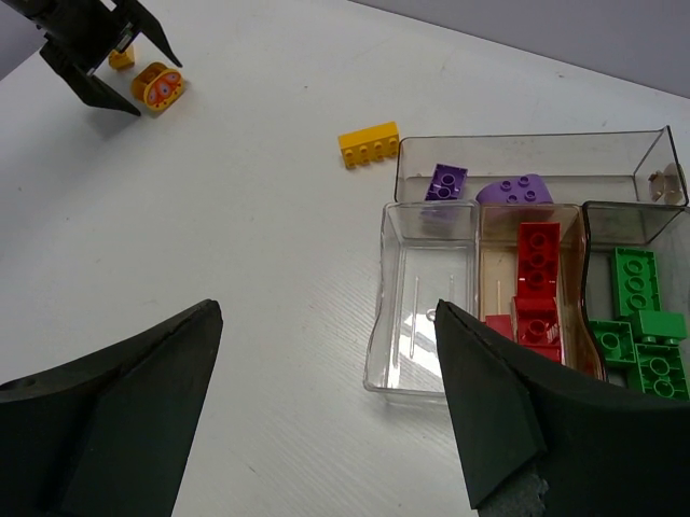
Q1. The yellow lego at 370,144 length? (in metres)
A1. 0.060 m

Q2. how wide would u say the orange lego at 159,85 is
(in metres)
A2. 0.059 m

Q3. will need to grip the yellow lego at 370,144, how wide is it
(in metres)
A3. 0.033 m

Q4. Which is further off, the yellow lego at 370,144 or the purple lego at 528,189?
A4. The yellow lego

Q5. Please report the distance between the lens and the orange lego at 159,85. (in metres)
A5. 0.551 m

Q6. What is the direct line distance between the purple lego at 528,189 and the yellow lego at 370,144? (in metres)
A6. 0.167 m

